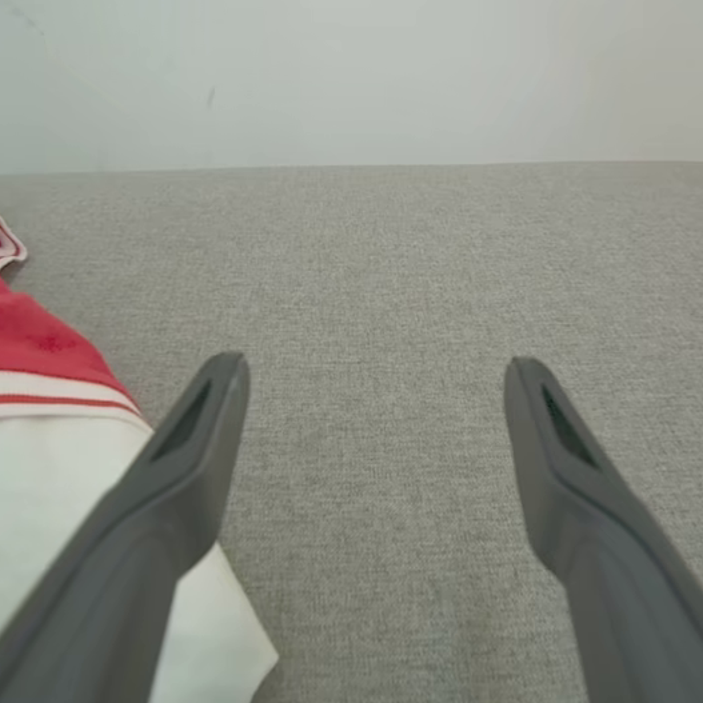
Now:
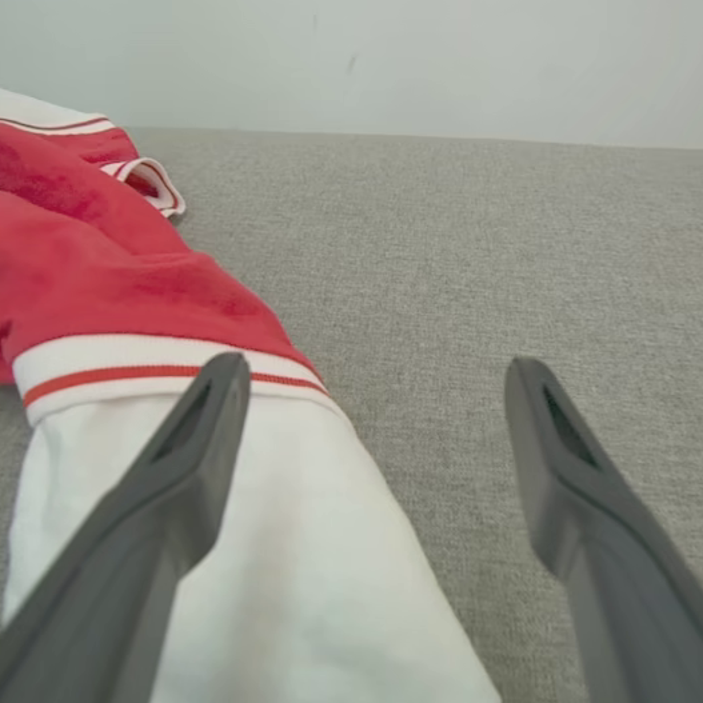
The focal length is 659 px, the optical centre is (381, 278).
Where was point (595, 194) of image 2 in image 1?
[425, 210]
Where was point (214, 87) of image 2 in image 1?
[74, 130]
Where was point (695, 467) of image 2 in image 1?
[485, 443]
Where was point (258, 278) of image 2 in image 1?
[95, 315]
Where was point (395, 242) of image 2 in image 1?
[232, 269]
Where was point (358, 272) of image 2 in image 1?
[193, 301]
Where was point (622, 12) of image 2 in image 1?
[460, 40]
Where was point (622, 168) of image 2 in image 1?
[453, 185]
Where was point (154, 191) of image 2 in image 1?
out of view
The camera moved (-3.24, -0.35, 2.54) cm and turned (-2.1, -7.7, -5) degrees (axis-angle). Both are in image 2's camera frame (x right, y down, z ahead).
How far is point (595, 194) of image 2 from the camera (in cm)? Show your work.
In image 1: (425, 210)
Lens distortion: small
Corrected for the turn = (425, 210) rotated by (2.1, 7.7, 5) degrees = (523, 192)
Parallax in x = 523 - 595 = -72 px
Pixels from centre = 523 - 381 = 142 px
Depth = (focal length · move right - pixels from centre · move ahead) / parallax = (659 · (-3.24) - 142 · 2.54) / (-72) = (-2135.16 - 360.68) / (-72) = -2495.84 / (-72) = 34.7 cm
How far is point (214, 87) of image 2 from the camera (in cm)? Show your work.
In image 1: (74, 130)
Lens distortion: small
Corrected for the turn = (74, 130) rotated by (2.1, 7.7, 5) degrees = (188, 91)
Parallax in x = 188 - 214 = -26 px
Pixels from centre = 188 - 381 = -193 px
Depth = (focal length · move right - pixels from centre · move ahead) / parallax = (659 · (-3.24) - (-193) · 2.54) / (-26) = (-2135.16 - (-490.22)) / (-26) = -1644.94 / (-26) = 63.3 cm
